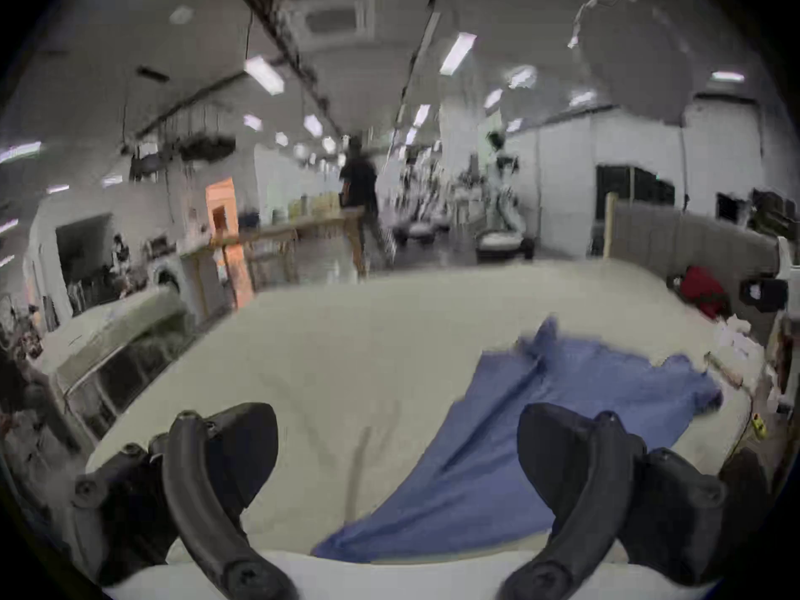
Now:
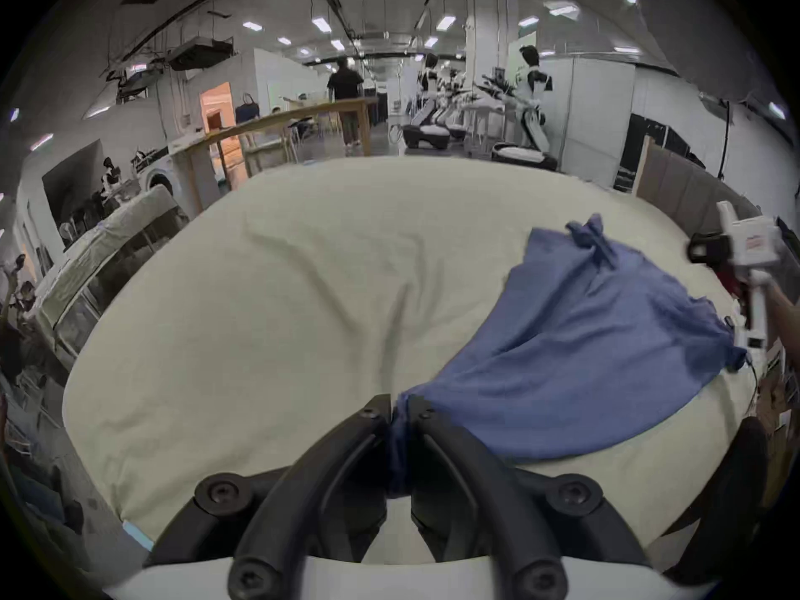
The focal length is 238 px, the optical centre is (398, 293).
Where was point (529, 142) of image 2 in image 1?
[506, 225]
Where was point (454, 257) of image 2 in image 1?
[408, 399]
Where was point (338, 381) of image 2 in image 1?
[320, 495]
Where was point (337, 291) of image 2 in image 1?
[320, 432]
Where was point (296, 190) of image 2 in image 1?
[290, 323]
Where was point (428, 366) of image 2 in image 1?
[377, 487]
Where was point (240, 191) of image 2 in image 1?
[238, 317]
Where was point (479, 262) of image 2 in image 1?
[427, 402]
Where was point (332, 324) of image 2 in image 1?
[316, 457]
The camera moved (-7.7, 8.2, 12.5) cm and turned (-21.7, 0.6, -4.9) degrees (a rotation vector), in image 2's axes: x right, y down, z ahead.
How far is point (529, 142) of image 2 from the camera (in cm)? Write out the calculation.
Same point in image 1: (506, 225)
Lens distortion: too large to triangulate
Depth by eye ≈ 206.4 cm
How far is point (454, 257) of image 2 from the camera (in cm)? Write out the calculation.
Same point in image 1: (408, 399)
Lens distortion: small
With the camera's turn undone = (408, 399) rotated by (21.7, -0.6, 4.9) degrees = (400, 303)
Parallax in x = 400 - 454 = -54 px
Pixels from centre = 400 - 398 = 2 px
Depth = (focal length · move right - pixels from centre · move ahead) / parallax = (238 · (-7.7) - 2 · 12.5) / (-54) = (-1832.6 - 25) / (-54) = -1857.6 / (-54) = 34.4 cm
